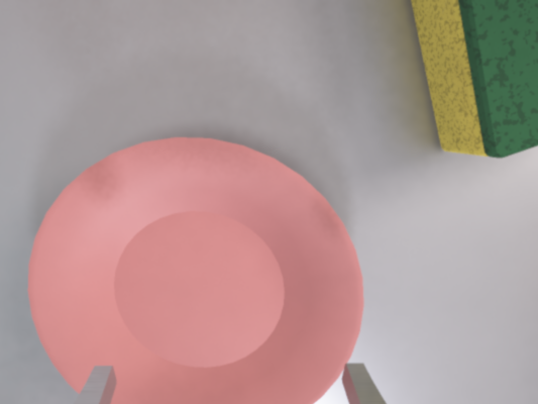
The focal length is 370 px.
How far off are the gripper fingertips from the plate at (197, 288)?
5.5 cm

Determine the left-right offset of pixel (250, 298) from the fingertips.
1.1 cm to the right

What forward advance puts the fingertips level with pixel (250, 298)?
5.0 cm

